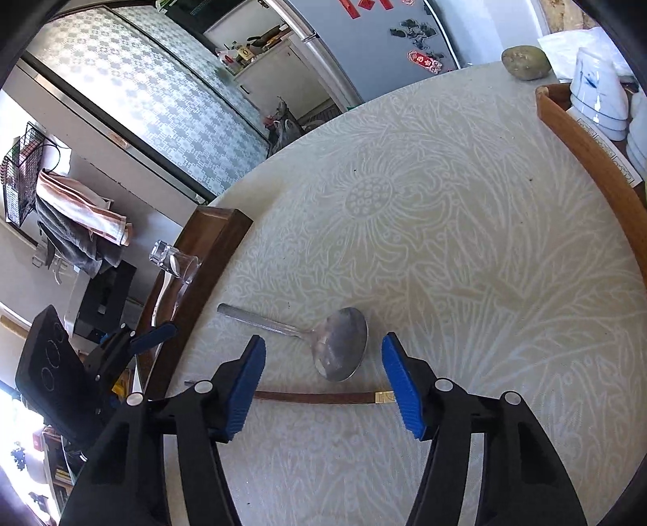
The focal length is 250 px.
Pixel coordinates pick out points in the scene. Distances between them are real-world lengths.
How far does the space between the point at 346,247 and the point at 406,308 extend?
2.81 inches

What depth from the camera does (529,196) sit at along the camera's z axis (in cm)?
11.7

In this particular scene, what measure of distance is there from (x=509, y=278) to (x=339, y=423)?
131mm

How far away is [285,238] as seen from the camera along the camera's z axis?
9.48 inches

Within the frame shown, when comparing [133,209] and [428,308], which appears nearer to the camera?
[428,308]

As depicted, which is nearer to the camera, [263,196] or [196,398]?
[196,398]

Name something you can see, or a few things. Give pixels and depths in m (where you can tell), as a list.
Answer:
- spoon [323,340]
- chopstick [319,398]: 0.144 m

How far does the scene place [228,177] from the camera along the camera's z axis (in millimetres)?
1122

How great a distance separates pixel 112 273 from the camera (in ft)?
2.588

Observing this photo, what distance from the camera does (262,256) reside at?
25.1cm

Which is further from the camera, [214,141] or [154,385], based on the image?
[214,141]

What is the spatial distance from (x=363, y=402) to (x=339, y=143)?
269mm

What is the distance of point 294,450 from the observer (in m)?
0.136

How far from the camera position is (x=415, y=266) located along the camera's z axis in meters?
0.150

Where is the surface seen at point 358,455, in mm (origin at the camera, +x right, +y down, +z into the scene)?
(20, 105, 114)

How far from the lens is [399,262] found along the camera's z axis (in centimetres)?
15.8

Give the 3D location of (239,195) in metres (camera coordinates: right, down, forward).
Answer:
(-0.133, -0.125, 0.370)

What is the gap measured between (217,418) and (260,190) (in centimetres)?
31.8
